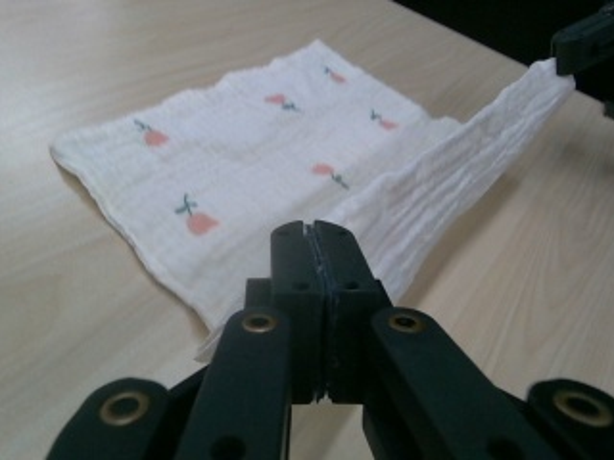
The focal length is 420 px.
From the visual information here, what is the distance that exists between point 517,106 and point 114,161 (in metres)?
0.238

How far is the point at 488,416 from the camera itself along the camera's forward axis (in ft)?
0.176

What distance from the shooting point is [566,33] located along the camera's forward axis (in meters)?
0.276

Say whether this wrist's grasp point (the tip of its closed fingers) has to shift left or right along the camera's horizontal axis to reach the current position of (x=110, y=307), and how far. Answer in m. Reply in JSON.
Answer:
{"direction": "left", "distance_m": 0.085}

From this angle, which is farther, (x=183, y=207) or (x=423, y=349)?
(x=183, y=207)

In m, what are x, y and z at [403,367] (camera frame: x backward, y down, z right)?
(-0.063, 0.020, 0.014)

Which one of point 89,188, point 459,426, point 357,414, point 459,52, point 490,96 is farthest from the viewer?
point 459,52

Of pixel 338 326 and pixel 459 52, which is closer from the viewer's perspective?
pixel 338 326

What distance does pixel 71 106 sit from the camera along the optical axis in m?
0.255

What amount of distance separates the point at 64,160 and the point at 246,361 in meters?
0.212

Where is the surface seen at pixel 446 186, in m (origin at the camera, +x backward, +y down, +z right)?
(-0.217, -0.022, 0.069)

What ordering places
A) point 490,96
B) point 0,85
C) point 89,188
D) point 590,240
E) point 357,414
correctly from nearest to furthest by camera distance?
point 357,414 → point 89,188 → point 0,85 → point 590,240 → point 490,96

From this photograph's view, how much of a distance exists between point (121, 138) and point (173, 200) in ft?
0.200

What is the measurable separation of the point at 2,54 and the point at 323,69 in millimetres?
257

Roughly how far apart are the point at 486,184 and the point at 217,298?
15.7 cm

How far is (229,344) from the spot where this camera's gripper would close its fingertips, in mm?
50

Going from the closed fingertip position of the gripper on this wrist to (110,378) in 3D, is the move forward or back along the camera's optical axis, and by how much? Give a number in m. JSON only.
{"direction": "forward", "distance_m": 0.042}

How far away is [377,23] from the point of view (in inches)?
20.27

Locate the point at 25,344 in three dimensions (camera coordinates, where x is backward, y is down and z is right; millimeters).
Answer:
(-153, 45, -111)

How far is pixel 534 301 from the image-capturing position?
250 millimetres

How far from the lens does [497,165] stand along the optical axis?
9.47 inches

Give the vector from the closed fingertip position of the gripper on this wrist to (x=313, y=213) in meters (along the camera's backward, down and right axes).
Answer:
(-0.137, -0.016, 0.004)

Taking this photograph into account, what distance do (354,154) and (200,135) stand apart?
11.0cm

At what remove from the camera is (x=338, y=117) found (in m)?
0.334

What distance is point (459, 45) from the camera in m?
0.539

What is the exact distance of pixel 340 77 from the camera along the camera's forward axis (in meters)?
0.382

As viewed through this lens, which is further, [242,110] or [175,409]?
[242,110]
